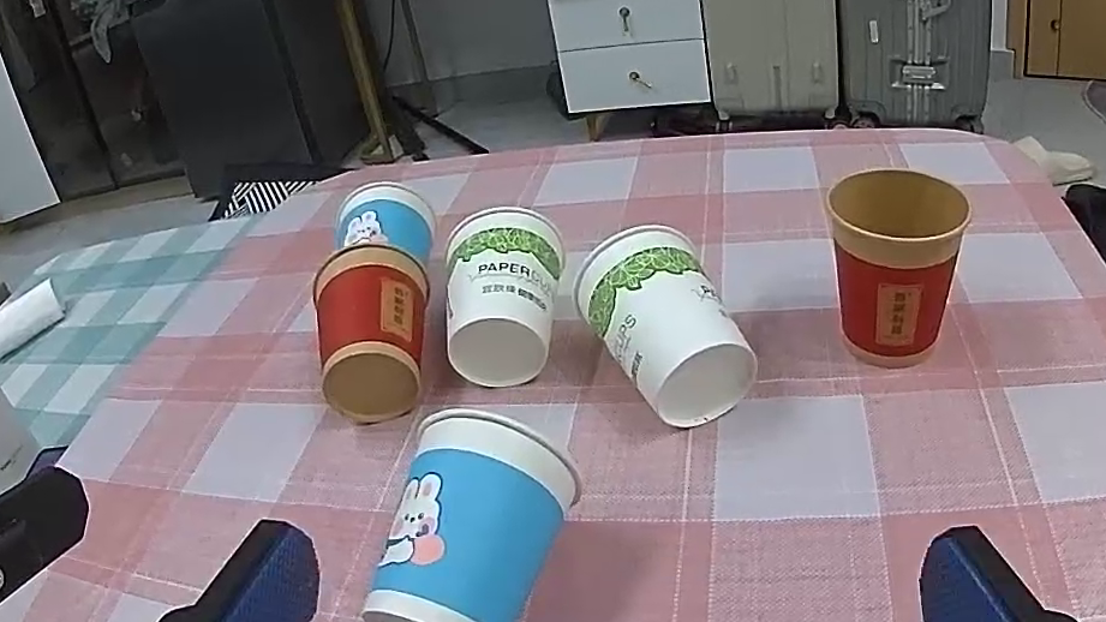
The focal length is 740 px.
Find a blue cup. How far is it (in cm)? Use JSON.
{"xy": [486, 495], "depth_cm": 26.2}
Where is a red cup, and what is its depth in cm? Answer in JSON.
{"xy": [374, 294], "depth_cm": 39.4}
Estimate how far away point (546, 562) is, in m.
0.306
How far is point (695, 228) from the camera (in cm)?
51.4
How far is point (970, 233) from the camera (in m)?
0.462
